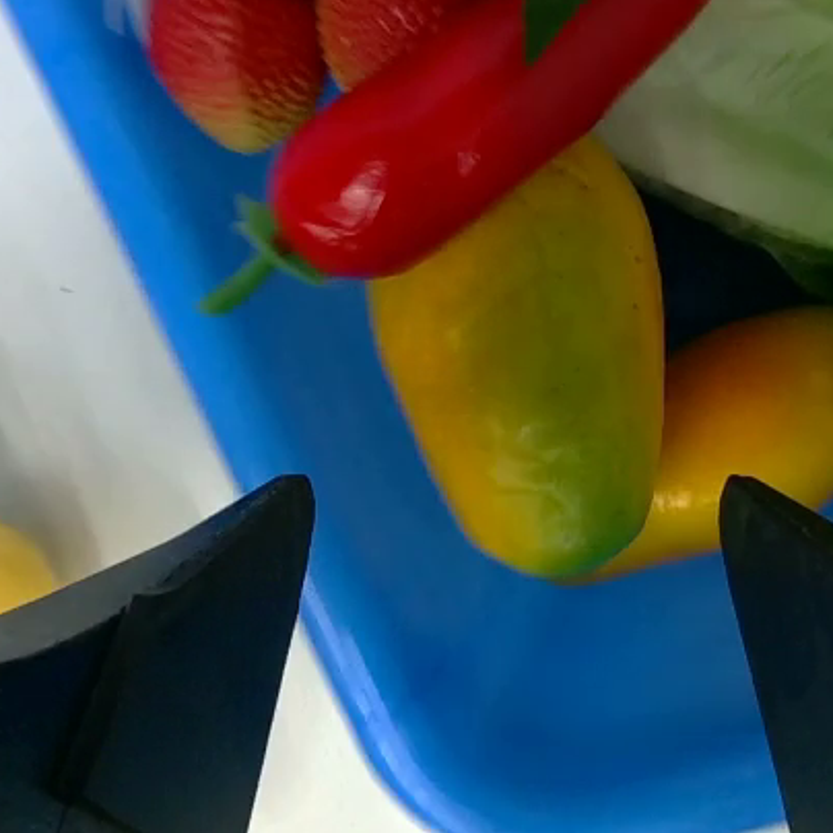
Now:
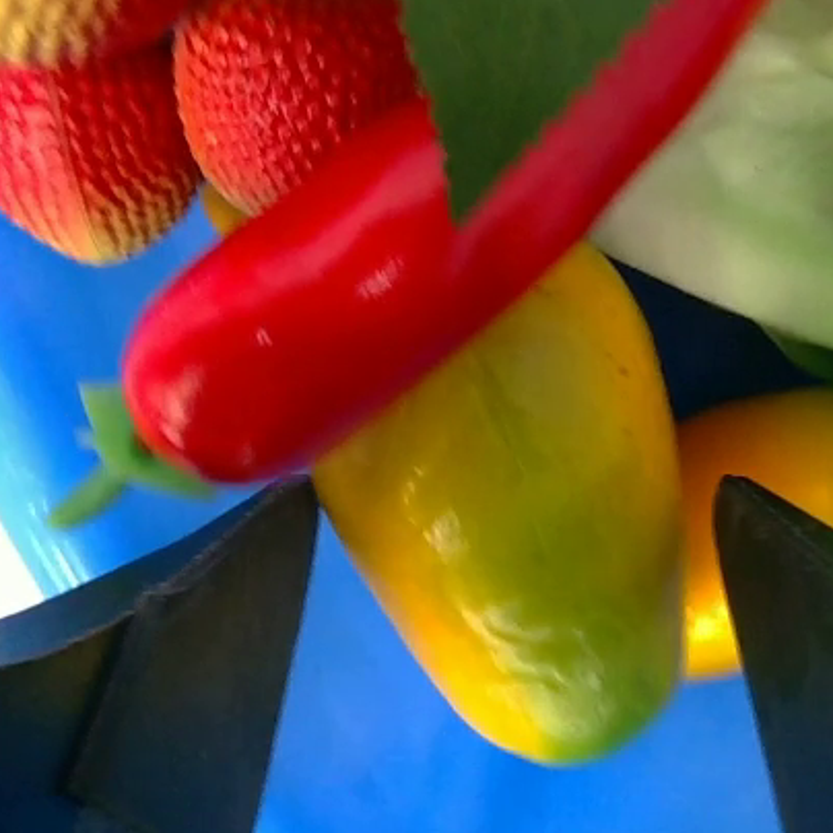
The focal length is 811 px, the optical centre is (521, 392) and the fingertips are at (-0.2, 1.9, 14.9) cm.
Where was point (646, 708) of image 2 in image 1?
[623, 535]
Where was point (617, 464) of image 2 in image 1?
[624, 330]
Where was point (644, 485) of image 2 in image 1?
[642, 351]
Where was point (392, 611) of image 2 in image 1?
[423, 436]
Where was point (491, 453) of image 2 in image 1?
[531, 303]
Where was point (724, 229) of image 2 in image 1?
[730, 145]
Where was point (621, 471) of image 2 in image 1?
[627, 336]
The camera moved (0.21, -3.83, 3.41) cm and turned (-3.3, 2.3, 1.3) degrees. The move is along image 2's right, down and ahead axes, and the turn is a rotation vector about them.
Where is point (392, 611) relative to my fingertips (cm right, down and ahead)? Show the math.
Match in image 1: (423, 436)
Lens distortion: small
Corrected for the turn = (423, 436) rotated by (3.3, -2.3, -1.3) degrees = (390, 392)
Parallax in y = 392 - 611 = -219 px
Pixels from centre = 392 - 392 = 0 px
Depth = (focal length * move down - pixels from centre * move ahead) / parallax = (811 * (-3.83) - 0 * 3.41) / (-219) = (-3106.13 - 0) / (-219) = -3106.13 / (-219) = 14.2 cm
Right of the camera = (x - centre x) * depth / focal length = (392 - 521) * 14.2 / 811 = -2.3 cm
Down from the camera = (y - centre y) * depth / focal length = (611 - 392) * 14.2 / 811 = 3.8 cm
From the fingertips = (right, down, depth) - fingertips = (-2.3, 3.8, 14.2) - (-0.2, 1.9, 14.9) = (-2.1, 1.9, -0.7) cm
Between the fingers? maybe
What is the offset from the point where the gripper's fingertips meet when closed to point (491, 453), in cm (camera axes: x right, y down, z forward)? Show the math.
Match in image 1: (531, 303)
Lens distortion: small
Corrected for the turn = (531, 303) rotated by (3.3, -2.3, -1.3) degrees = (496, 255)
Parallax in y = 255 - 453 = -198 px
Pixels from centre = 255 - 392 = -137 px
Depth = (focal length * move down - pixels from centre * move ahead) / parallax = (811 * (-3.83) - (-137) * 3.41) / (-198) = (-3106.13 - (-467.17)) / (-198) = -2638.96 / (-198) = 13.3 cm
Right of the camera = (x - centre x) * depth / focal length = (491 - 521) * 13.3 / 811 = -0.5 cm
Down from the camera = (y - centre y) * depth / focal length = (453 - 392) * 13.3 / 811 = 1.0 cm
From the fingertips = (right, down, depth) - fingertips = (-0.5, 1.0, 13.3) - (-0.2, 1.9, 14.9) = (-0.3, -0.9, -1.6) cm
Between the fingers? no
